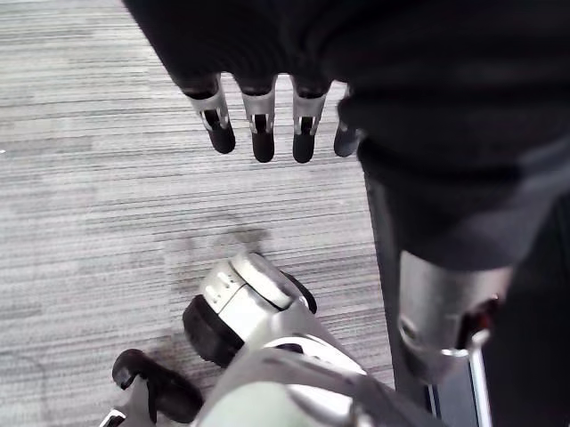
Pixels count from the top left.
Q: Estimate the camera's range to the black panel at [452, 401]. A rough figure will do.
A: I'd say 43 cm.
